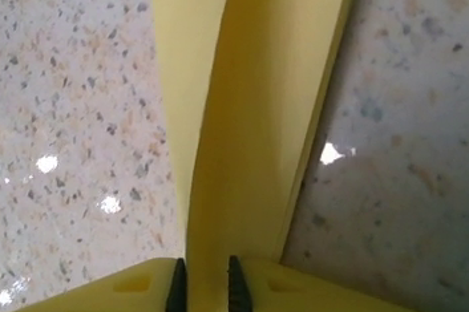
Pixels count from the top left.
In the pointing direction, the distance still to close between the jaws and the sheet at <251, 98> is 0.011 m.
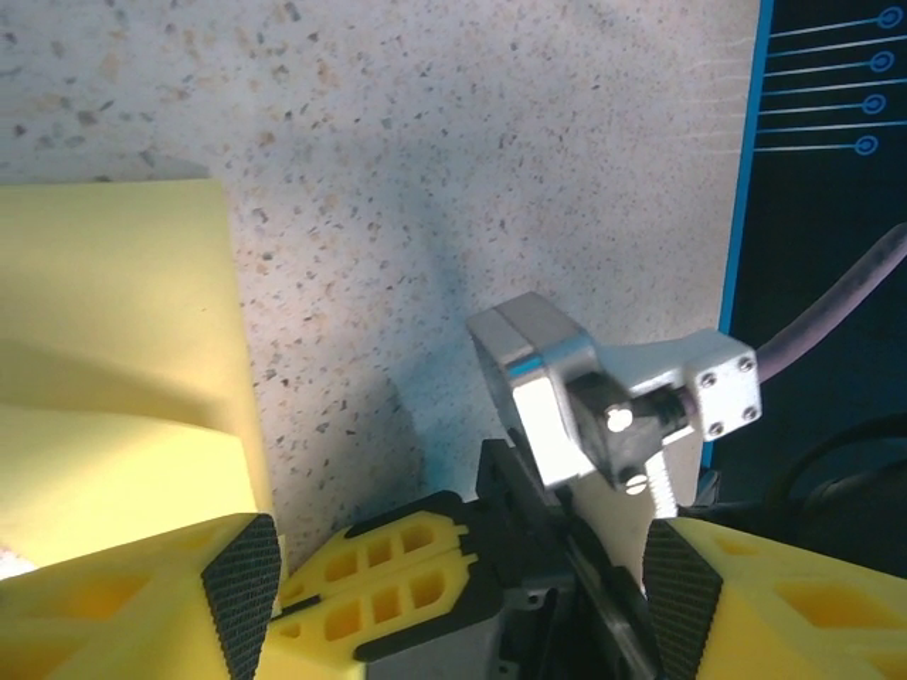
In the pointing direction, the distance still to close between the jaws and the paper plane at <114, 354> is 0.035 m.
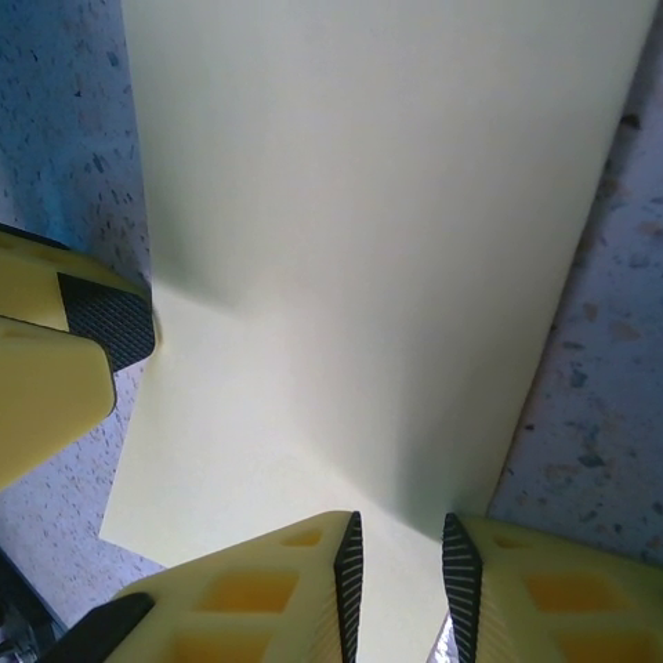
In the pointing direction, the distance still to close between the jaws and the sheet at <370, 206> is 0.015 m.
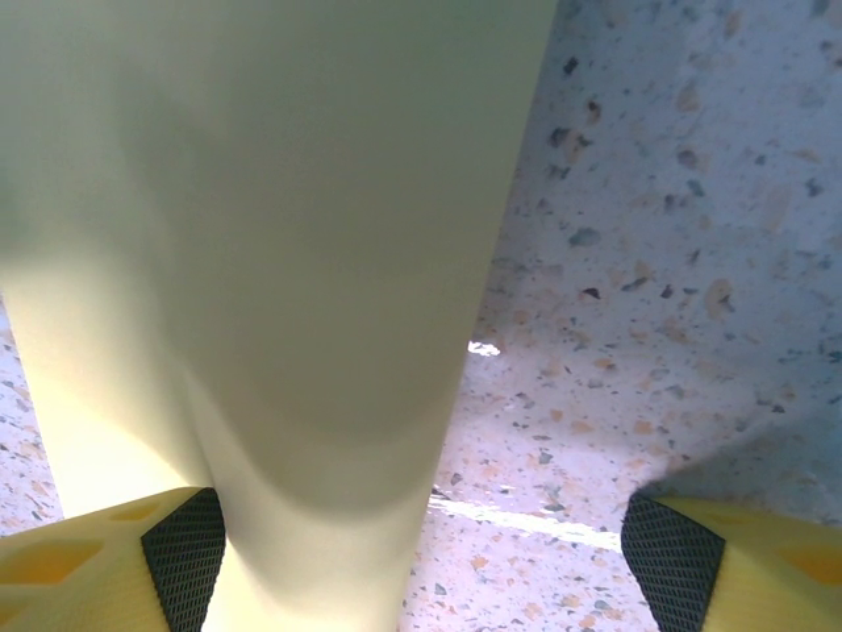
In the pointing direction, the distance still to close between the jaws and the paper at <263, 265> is 0.007 m.
